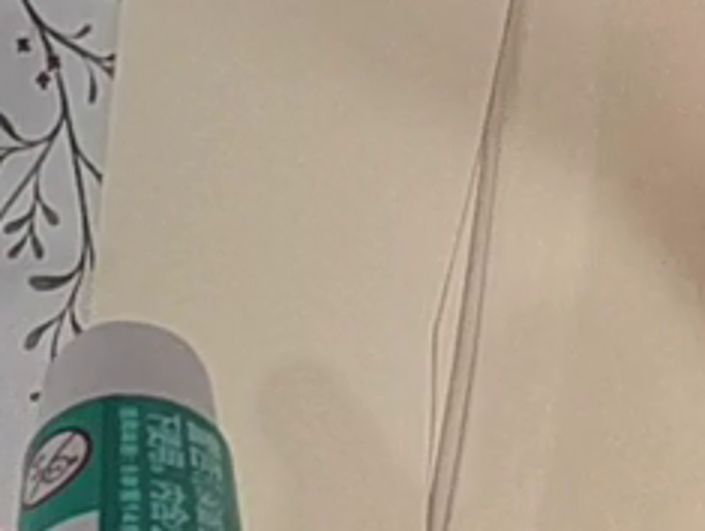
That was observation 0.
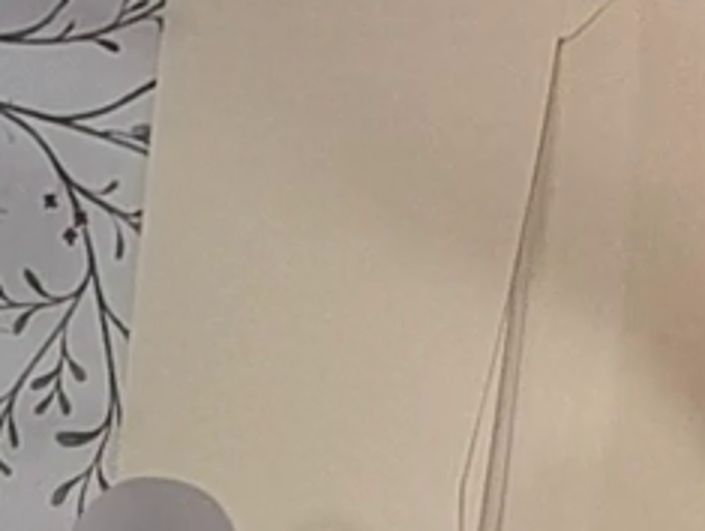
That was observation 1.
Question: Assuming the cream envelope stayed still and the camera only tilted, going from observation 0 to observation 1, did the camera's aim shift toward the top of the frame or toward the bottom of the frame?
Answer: Toward the top of the frame

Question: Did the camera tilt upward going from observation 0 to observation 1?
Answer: Yes

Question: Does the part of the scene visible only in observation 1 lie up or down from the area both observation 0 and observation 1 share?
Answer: Up

